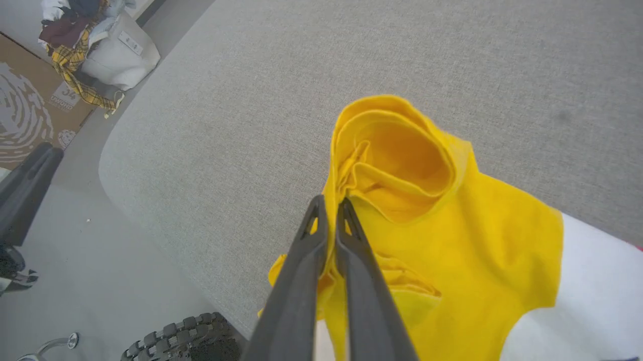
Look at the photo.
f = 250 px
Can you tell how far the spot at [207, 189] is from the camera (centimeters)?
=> 27.0 cm.
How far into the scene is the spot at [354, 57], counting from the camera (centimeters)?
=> 25.2 cm.
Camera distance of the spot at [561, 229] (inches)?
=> 5.4 in.
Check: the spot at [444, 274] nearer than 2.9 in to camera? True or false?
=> False.
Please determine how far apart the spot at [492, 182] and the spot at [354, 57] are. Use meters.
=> 0.175 m.
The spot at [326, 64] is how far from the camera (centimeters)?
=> 26.2 cm.
